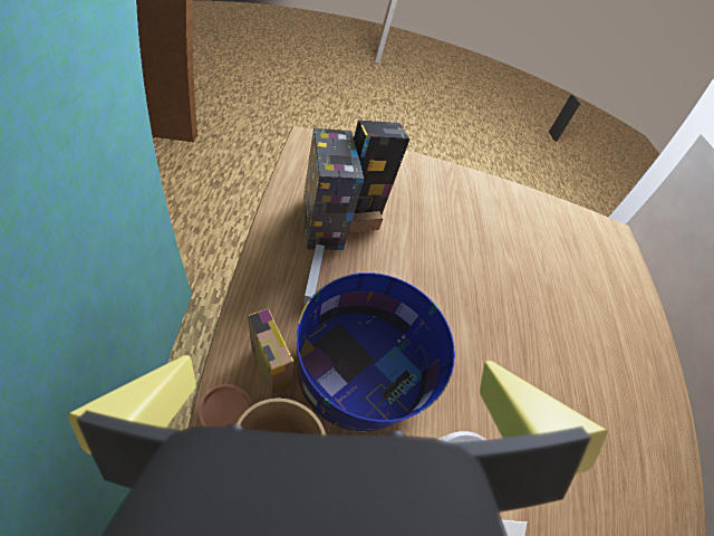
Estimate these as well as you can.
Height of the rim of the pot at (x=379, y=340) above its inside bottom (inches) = 3.1
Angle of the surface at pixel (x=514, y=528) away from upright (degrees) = 90
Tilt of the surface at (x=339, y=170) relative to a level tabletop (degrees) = 0
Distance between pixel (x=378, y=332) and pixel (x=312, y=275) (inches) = 4.2
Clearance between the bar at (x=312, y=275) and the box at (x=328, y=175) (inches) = 0.2
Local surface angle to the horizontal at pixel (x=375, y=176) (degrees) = 90
